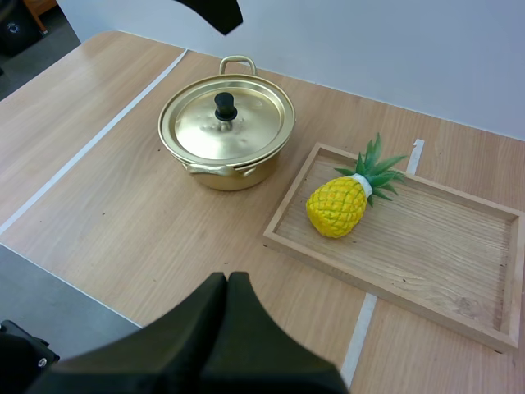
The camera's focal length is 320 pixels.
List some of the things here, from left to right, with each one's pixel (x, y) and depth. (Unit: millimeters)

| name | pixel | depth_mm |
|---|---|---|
| gold pot with lid | [229, 132] | 379 |
| yellow toy pineapple | [336, 207] | 328 |
| wooden tray | [452, 258] | 351 |

